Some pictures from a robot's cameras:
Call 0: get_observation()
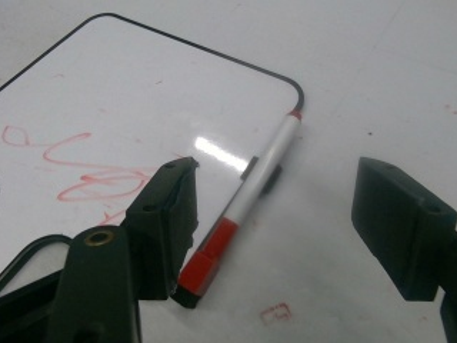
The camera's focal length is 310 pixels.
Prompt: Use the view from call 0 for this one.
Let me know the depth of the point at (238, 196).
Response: 164 millimeters

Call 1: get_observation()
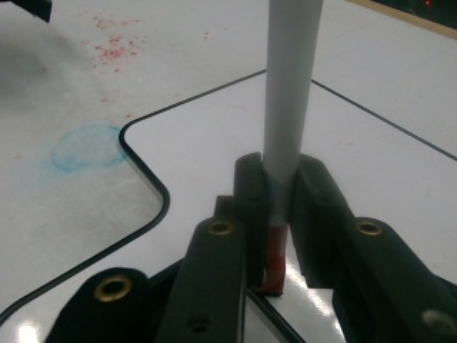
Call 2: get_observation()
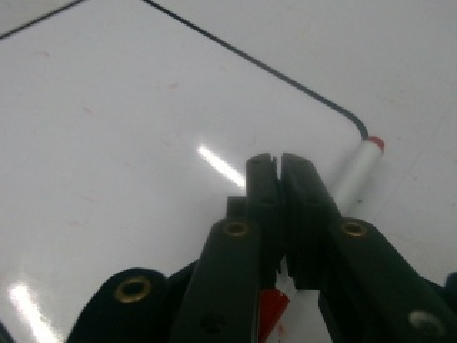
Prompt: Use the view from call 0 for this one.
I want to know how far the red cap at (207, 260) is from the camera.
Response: 146 millimeters

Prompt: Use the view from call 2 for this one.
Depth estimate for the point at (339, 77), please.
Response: 170 millimeters

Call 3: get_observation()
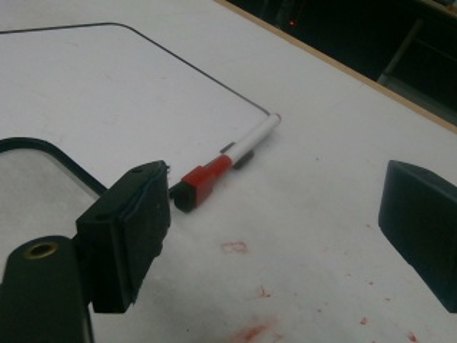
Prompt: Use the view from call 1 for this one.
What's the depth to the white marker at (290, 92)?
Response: 73 millimeters

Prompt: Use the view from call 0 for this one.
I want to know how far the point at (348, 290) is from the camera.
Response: 145 millimeters

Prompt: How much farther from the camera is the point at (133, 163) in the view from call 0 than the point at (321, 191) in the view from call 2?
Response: 114 millimeters

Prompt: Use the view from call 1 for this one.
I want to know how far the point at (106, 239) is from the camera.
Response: 154 millimeters

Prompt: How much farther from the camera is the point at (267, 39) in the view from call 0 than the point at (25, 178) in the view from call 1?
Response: 56 millimeters

